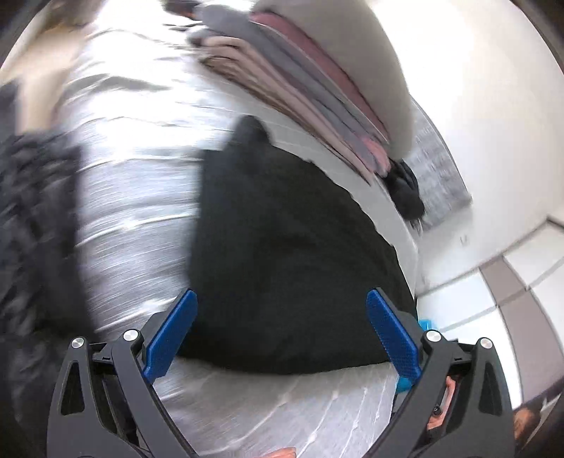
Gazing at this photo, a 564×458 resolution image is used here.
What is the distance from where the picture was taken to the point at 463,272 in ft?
5.31

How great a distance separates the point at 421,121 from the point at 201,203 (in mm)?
2111

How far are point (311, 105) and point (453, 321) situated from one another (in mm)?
1951

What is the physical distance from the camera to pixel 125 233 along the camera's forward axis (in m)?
0.15

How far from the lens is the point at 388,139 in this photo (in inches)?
30.32

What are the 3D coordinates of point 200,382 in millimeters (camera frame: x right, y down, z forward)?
(-67, 125, 137)

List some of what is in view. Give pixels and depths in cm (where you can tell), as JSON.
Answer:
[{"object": "beige pillow", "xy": [353, 53], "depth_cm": 44.0}, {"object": "black garment", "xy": [282, 247]}, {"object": "pale quilted mattress", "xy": [140, 175], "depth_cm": 18.1}]

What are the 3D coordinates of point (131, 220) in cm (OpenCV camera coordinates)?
(-13.4, -0.9, 16.0)

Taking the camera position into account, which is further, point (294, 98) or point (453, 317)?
point (453, 317)

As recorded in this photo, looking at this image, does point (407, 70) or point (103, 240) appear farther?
point (407, 70)

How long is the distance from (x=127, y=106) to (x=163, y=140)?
77 millimetres

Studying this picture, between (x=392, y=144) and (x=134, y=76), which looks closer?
(x=134, y=76)

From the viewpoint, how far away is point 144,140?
0.646ft

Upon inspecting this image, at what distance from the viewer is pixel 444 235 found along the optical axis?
1.69 meters

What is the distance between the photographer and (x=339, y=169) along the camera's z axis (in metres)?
0.69

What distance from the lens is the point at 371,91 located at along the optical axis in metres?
0.57

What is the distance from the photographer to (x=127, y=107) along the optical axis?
0.19 m

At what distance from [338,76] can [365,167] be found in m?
0.41
